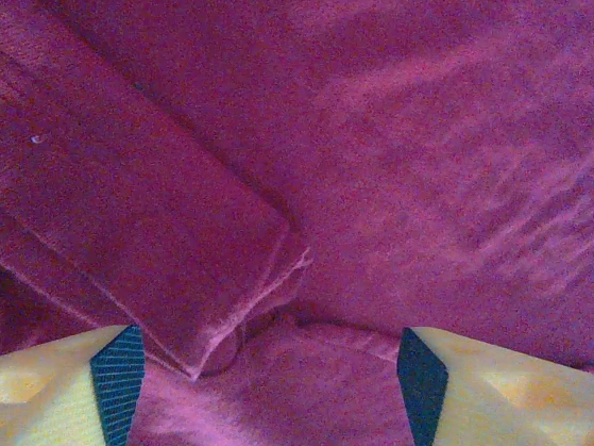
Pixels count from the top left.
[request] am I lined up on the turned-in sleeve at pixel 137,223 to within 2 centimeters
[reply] No.
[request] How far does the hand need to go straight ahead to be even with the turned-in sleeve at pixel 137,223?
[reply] I'd say 2.2 centimeters.
